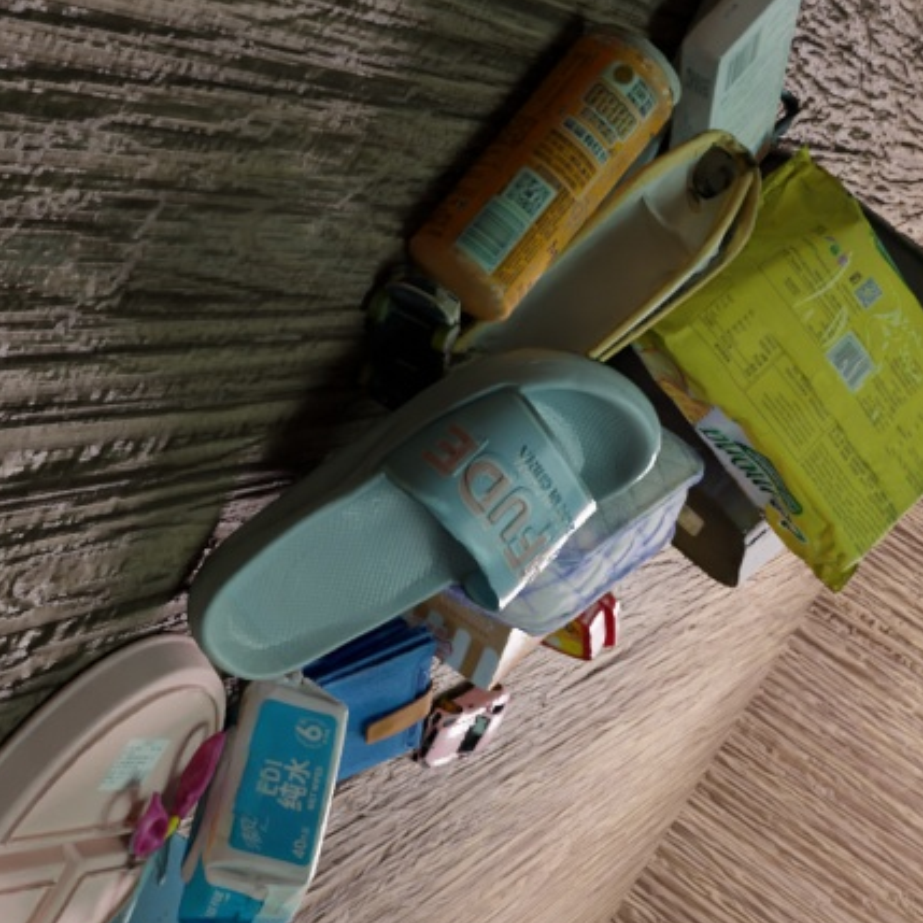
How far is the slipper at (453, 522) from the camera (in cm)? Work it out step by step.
Edges: (220, 672), (623, 376)
Actual span across the view ~ 23.6 cm
Span in the image = sqrt((623 - 220)**2 + (672 - 376)**2) = 500 px
Focal length ~ 1970 px
Depth = focal length * actual span / span in the image = 1970 * 23.6 / 500 = 93.0 cm
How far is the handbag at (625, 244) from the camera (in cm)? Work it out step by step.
Edges: (474, 354), (718, 130)
Actual span across the view ~ 17.5 cm
Span in the image = sqrt((718 - 474)**2 + (354 - 130)**2) = 331 px
Depth = focal length * actual span / span in the image = 1970 * 17.5 / 331 = 104.2 cm
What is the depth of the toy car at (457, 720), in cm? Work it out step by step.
Edges: (419, 763), (506, 687)
Actual span across the view ~ 8.8 cm
Span in the image = sqrt((506 - 419)**2 + (763 - 687)**2) = 116 px
Depth = focal length * actual span / span in the image = 1970 * 8.8 / 116 = 149.4 cm
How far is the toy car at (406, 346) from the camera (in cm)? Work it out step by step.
Edges: (399, 265), (399, 406)
Actual span across the view ~ 6.7 cm
Span in the image = 406 - 265 = 141 px
Depth = focal length * actual span / span in the image = 1970 * 6.7 / 141 = 93.6 cm
